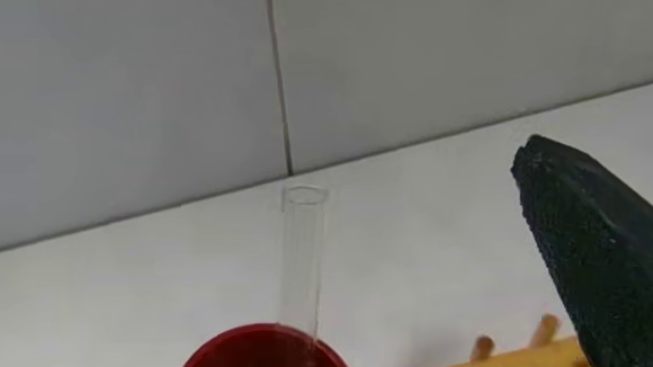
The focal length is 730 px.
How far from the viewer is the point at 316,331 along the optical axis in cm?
41.6

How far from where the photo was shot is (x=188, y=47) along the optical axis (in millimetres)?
380

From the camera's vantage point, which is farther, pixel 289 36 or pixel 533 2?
pixel 533 2

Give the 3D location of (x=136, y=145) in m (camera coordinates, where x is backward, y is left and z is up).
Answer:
(-0.426, 0.114, 0.023)

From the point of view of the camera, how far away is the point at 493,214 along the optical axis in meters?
0.470

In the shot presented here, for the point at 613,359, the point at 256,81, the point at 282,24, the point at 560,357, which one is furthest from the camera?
the point at 256,81

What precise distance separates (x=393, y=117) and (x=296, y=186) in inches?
2.98

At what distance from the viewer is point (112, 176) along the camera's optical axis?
17.41 inches

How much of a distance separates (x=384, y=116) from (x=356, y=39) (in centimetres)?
7.4

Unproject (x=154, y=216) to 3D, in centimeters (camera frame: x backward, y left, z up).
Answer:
(-48.0, 11.6, -2.3)

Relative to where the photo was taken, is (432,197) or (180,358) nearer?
(180,358)

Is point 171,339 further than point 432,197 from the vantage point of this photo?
No

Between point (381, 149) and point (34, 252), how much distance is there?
24.5 cm

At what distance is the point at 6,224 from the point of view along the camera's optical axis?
446 mm

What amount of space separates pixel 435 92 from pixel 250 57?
129mm

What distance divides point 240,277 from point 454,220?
13.5cm

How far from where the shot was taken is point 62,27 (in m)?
0.343

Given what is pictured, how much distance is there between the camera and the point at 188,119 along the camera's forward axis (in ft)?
1.386

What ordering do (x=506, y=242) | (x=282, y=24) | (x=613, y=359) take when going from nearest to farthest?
(x=613, y=359) → (x=282, y=24) → (x=506, y=242)

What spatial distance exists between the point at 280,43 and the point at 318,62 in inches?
1.14

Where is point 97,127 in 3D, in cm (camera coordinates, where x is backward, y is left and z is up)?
(-40.4, 13.2, 3.2)

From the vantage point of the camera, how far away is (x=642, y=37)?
492mm

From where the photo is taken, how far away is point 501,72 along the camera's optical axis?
476 millimetres
